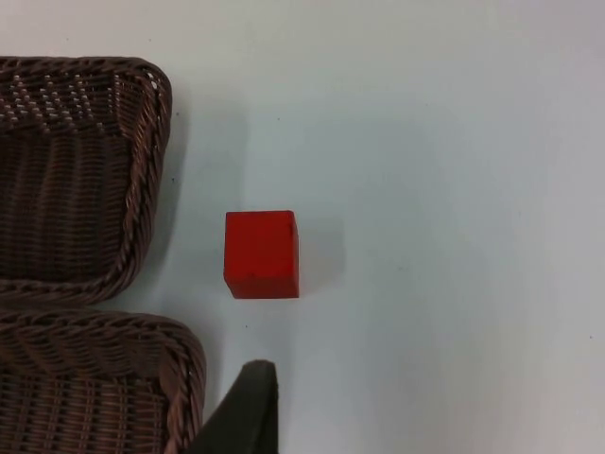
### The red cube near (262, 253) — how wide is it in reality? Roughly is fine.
2in wide.

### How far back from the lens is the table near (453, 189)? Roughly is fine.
Roughly 18in.

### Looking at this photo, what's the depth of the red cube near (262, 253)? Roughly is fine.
15in or so.

